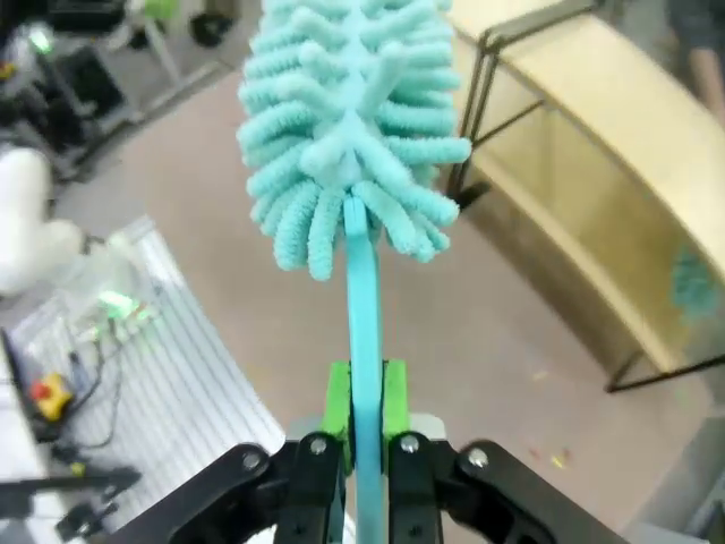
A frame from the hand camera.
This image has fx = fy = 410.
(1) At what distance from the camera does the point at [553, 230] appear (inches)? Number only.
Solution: 18.8
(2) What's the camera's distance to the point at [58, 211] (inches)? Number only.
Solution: 73.2
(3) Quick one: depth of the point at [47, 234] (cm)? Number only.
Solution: 55.3
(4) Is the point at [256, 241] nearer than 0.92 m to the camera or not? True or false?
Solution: True
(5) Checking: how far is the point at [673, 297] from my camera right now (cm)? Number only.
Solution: 43.4
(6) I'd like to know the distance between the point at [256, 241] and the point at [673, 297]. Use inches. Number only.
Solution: 25.4
